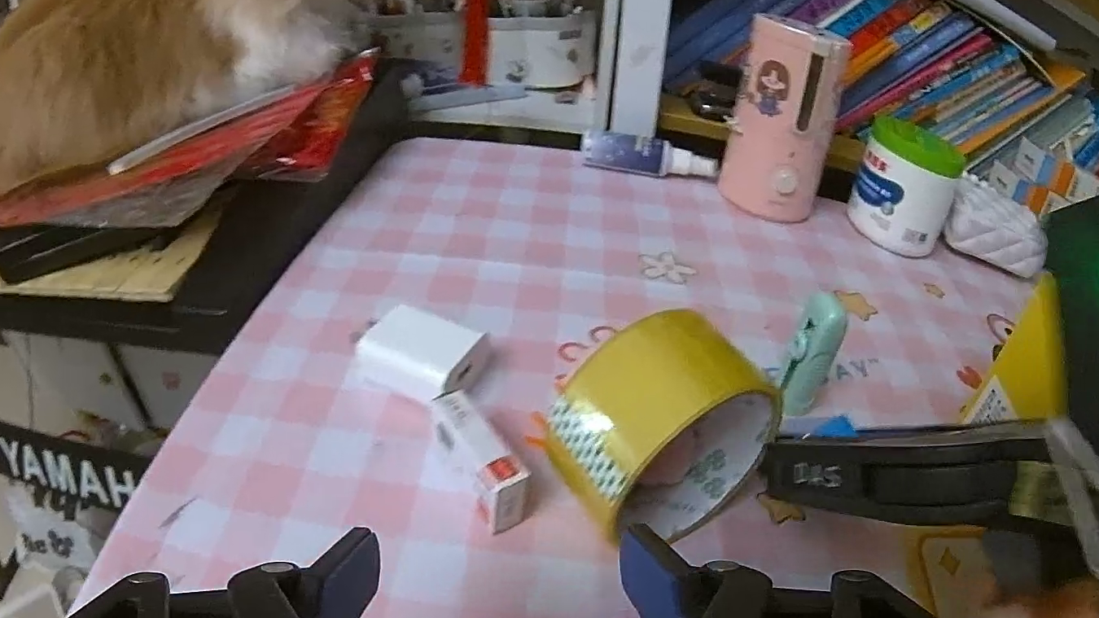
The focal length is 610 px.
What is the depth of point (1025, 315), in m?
0.23
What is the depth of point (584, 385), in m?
0.21
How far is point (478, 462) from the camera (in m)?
0.24
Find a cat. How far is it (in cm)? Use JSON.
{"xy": [159, 50], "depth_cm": 38.1}
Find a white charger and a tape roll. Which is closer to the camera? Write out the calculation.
White charger: at (420, 361), depth ≈ 28.4 cm
Tape roll: at (652, 413), depth ≈ 19.0 cm
Comparison: 19.0 < 28.4
Closer to the camera: tape roll
